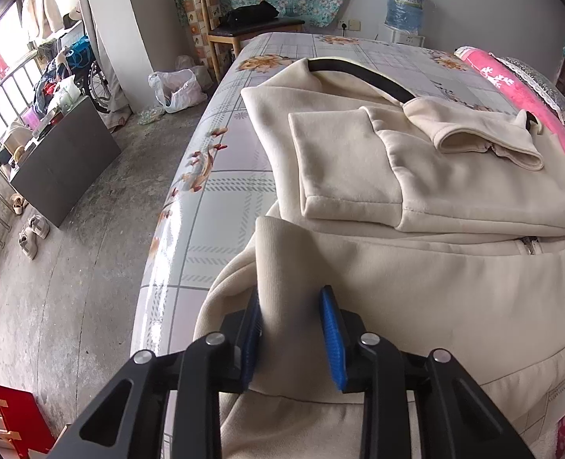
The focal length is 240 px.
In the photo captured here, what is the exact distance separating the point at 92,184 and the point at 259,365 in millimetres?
1356

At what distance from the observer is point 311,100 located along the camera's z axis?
0.702 feet

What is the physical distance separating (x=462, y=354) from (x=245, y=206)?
179 millimetres

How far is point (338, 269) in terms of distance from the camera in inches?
4.89

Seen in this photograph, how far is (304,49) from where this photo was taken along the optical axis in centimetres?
37.5

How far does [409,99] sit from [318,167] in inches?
5.22

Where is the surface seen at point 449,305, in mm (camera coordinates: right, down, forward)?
(100, 45, 113)

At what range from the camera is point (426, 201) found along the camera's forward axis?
13.8cm

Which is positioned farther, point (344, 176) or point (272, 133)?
point (272, 133)

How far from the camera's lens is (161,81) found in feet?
3.472

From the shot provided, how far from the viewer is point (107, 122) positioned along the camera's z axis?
119.7 centimetres

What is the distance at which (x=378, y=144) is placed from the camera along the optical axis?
0.543 ft

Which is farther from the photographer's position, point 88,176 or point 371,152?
point 88,176

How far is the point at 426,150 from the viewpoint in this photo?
0.167 meters

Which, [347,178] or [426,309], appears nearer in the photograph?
[426,309]

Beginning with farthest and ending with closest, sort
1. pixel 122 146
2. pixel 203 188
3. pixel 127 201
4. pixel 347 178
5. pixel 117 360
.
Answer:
pixel 122 146 → pixel 127 201 → pixel 117 360 → pixel 203 188 → pixel 347 178

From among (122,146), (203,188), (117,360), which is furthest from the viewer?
(122,146)

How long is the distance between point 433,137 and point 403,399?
209mm

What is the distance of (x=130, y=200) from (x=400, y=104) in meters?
1.009

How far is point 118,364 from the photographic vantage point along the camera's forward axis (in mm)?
539

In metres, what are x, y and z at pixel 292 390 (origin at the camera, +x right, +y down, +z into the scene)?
(0.004, 0.074, 0.093)

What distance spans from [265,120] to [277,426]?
224 mm

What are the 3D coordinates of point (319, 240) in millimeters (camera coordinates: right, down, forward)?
(20, 6, 129)
